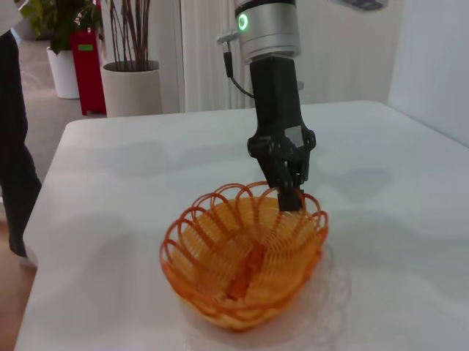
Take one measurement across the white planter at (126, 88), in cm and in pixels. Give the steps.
Real size ≈ 30.1 cm
Endpoints: (104, 90), (160, 87)
Size in pixels = √((160 - 104)² + (90 - 87)²) = 56 px
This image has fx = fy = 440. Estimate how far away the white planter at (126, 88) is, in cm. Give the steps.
Depth = focal length · real size / size in pixels = 440 · 30.1 / 56 = 236.5 cm
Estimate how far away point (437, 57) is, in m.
0.73
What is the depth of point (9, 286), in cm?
143.8
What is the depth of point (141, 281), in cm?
39.3
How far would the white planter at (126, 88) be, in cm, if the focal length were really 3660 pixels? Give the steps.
Depth = focal length · real size / size in pixels = 3660 · 30.1 / 56 = 1967.2 cm
